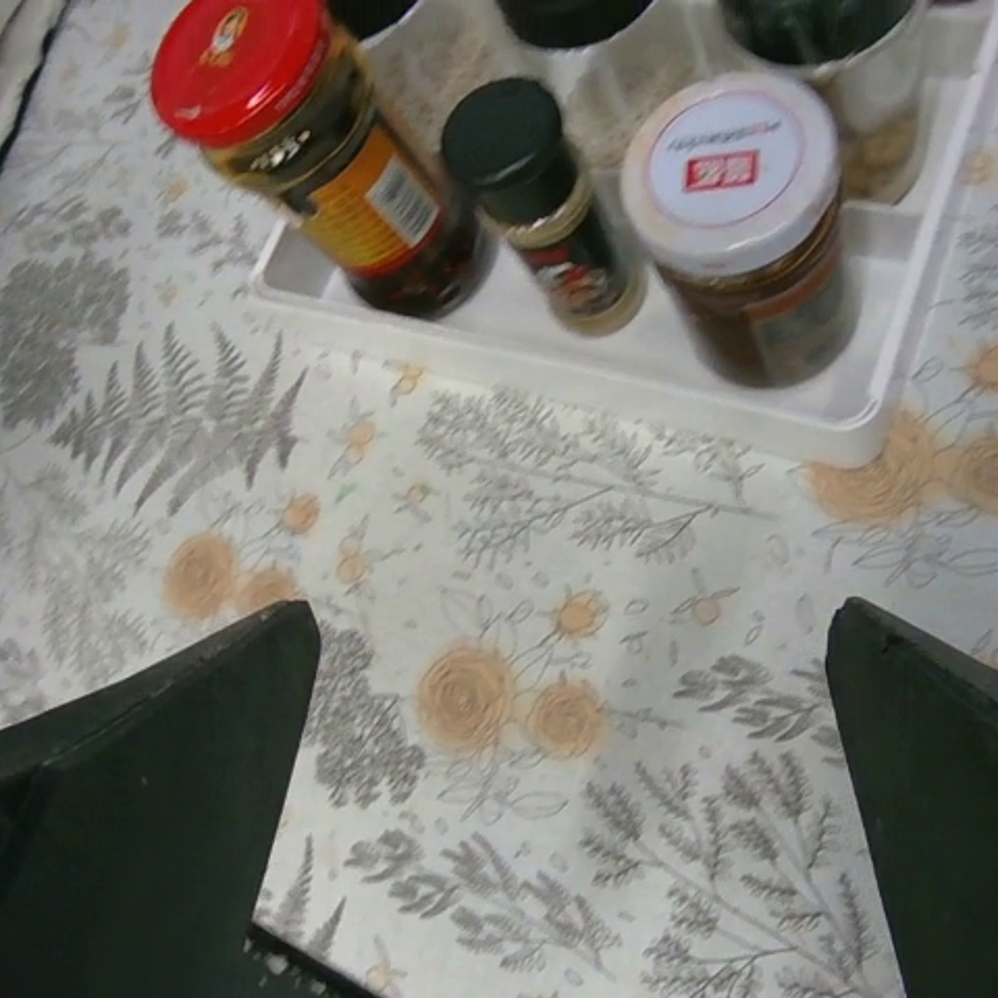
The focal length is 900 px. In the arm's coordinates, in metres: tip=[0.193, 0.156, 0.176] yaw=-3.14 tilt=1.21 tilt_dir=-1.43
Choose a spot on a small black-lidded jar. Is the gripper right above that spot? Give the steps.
Small black-lidded jar: at (506, 146)
Spot straight below the gripper: (753, 708)
Gap right in the picture ≈ -0.045 m
Gap up in the picture ≈ 0.158 m
Picture right, in the arm's axes = (cos(yaw), sin(yaw)) = (cos(-3.14), sin(-3.14)) = (-1.000, -0.002)
Picture up, in the arm's axes = (-sin(yaw), cos(yaw)) = (0.002, -1.000)
Move = gap right × picture right + gap up × picture up = -0.045 × (-1.000, -0.002) + 0.158 × (0.002, -1.000) = (0.045, -0.158) m
Goal = tip + move = (0.193, 0.156) + (0.045, -0.158) = (0.238, -0.002) m
Length of the move = √(0.045² + (-0.158)²) = 0.164 m
Lined up (within 0.02 m)? 0.164 ≥ 0.02, so no
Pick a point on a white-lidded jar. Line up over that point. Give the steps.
White-lidded jar: at (730, 161)
Spot straight below the gripper: (753, 708)
Gap right in the picture ≈ 0.021 m, after correcting for the viewing angle (in raw pixels, the point is left of the landing spot)
Gap up in the picture ≈ 0.141 m
Picture right, in the arm's axes = (cos(yaw), sin(yaw)) = (cos(-3.14), sin(-3.14)) = (-1.000, -0.002)
Picture up, in the arm's axes = (-sin(yaw), cos(yaw)) = (0.002, -1.000)
Move = gap right × picture right + gap up × picture up = 0.021 × (-1.000, -0.002) + 0.141 × (0.002, -1.000) = (-0.021, -0.141) m
Goal = tip + move = (0.193, 0.156) + (-0.021, -0.141) = (0.172, 0.015) m
Length of the move = √((-0.021)² + (-0.141)²) = 0.143 m
Lined up before moving (within 0.02 m)? 0.143 ≥ 0.02, so no
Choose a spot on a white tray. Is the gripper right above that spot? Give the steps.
White tray: at (481, 354)
Spot straight below the gripper: (753, 708)
Gap right in the picture ≈ -0.088 m
Gap up in the picture ≈ 0.132 m
Picture right, in the arm's axes = (cos(yaw), sin(yaw)) = (cos(-3.14), sin(-3.14)) = (-1.000, -0.002)
Picture up, in the arm's axes = (-sin(yaw), cos(yaw)) = (0.002, -1.000)
Move = gap right × picture right + gap up × picture up = -0.088 × (-1.000, -0.002) + 0.132 × (0.002, -1.000) = (0.088, -0.132) m
Goal = tip + move = (0.193, 0.156) + (0.088, -0.132) = (0.281, 0.024) m
Length of the move = √(0.088² + (-0.132)²) = 0.159 m
Lined up (within 0.02 m)? 0.159 ≥ 0.02, so no
